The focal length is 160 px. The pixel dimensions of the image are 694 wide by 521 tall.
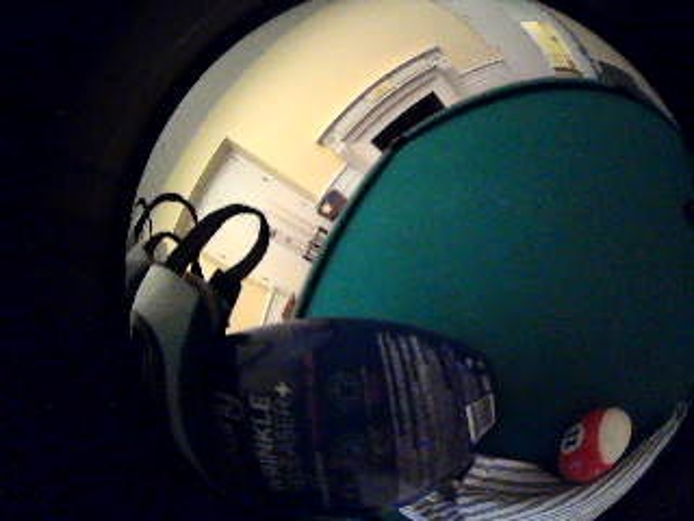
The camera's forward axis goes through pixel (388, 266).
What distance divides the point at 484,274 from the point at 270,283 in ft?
10.117

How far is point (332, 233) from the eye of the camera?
0.683m

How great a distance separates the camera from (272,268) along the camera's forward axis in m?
2.384

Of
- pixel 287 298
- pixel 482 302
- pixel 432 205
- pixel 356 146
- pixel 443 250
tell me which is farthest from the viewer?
pixel 287 298

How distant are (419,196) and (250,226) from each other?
2.911 meters

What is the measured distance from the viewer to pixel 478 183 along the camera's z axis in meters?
0.234

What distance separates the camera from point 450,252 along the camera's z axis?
0.712 ft

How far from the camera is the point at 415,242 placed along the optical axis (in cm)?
28.8

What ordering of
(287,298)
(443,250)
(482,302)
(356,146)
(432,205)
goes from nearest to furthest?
(482,302), (443,250), (432,205), (356,146), (287,298)

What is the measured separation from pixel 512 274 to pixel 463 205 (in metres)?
0.147

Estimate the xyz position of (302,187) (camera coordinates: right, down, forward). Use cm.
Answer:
(-138.2, -127.3, 229.2)

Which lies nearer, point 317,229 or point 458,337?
point 458,337

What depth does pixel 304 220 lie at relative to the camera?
8.134 feet

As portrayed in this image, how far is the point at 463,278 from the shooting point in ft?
0.601

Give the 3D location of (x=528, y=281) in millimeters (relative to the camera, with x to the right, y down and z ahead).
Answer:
(132, 14, 125)

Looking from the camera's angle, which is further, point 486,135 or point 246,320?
point 246,320

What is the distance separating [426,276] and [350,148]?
2513mm

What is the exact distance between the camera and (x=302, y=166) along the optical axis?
213.2cm

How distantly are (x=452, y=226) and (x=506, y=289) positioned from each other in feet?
0.430

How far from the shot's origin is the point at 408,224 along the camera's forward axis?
333 millimetres

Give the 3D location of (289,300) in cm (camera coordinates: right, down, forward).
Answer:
(-162.6, 55.8, 241.8)
